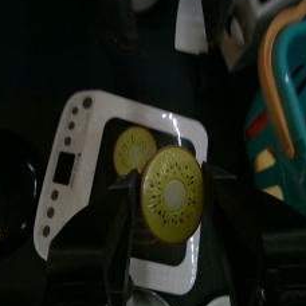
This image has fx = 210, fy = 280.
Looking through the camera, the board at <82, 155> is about 239 mm away.
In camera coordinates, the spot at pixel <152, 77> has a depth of 301 mm.
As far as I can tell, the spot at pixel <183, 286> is 224 mm from the camera.
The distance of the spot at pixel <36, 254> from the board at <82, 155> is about 94 mm.
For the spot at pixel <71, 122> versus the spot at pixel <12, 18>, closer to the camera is the spot at pixel <71, 122>.
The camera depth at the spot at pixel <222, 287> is 255 mm.
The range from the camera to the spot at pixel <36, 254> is 232 mm.
